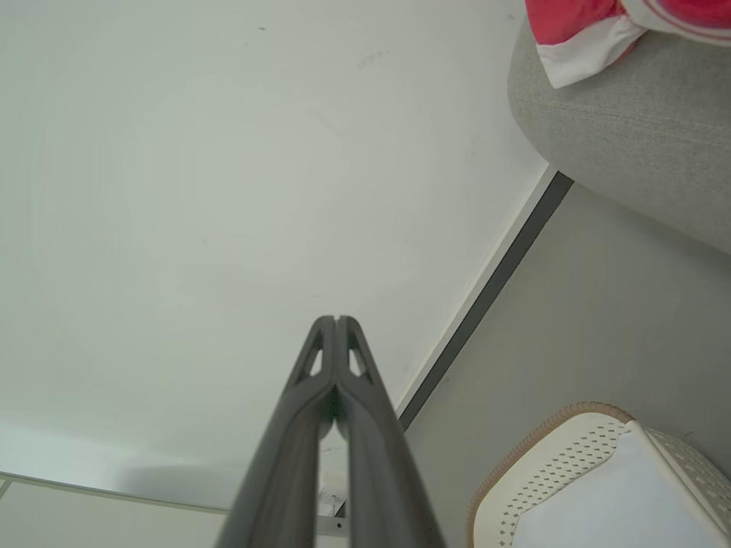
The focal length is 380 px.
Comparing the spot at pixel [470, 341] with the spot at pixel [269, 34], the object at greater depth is the spot at pixel [470, 341].
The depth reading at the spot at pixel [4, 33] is 0.492 m.
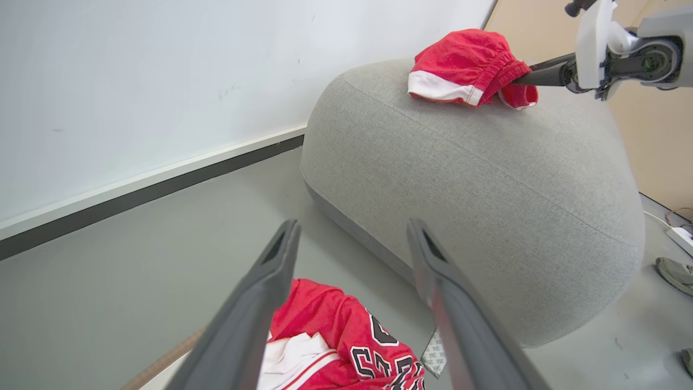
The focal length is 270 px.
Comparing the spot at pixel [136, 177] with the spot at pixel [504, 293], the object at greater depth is the spot at pixel [136, 177].
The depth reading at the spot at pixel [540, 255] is 0.330 m.
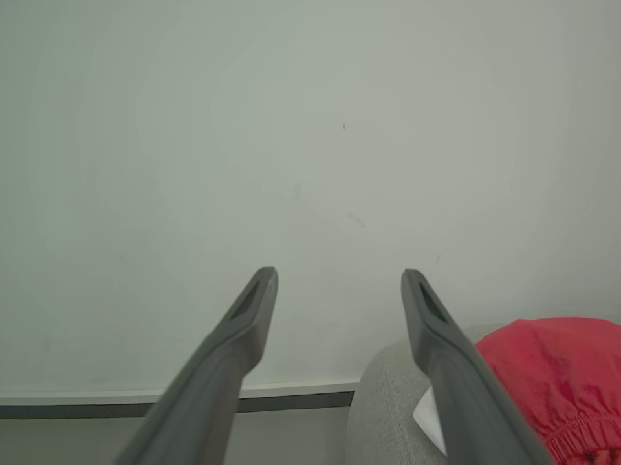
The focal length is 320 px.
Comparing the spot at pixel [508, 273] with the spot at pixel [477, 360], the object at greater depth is the spot at pixel [508, 273].
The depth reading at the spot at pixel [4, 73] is 0.524 m.
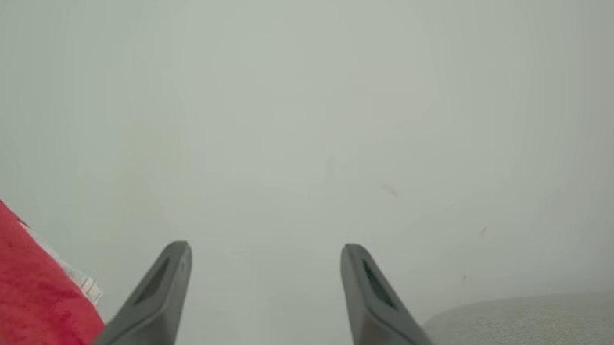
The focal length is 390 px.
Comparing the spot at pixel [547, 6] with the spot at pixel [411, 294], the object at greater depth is the spot at pixel [411, 294].
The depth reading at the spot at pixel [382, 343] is 0.078 m.
